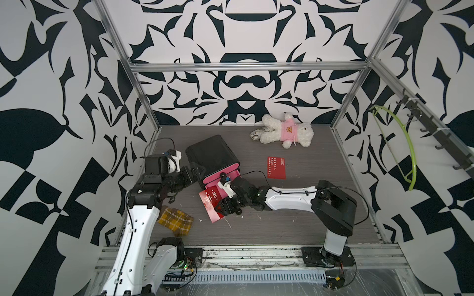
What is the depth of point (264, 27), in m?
0.820
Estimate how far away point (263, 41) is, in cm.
87.2
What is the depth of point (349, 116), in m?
1.117
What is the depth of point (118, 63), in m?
0.890
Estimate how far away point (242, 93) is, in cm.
109.3
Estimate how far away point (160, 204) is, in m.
0.508
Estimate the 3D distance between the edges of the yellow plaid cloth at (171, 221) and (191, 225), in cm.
9.3
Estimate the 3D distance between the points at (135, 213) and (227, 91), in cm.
80.4
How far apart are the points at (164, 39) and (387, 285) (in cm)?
135.4
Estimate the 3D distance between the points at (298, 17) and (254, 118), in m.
0.589
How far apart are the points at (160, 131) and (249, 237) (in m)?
0.848
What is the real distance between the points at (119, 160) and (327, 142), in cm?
115.8
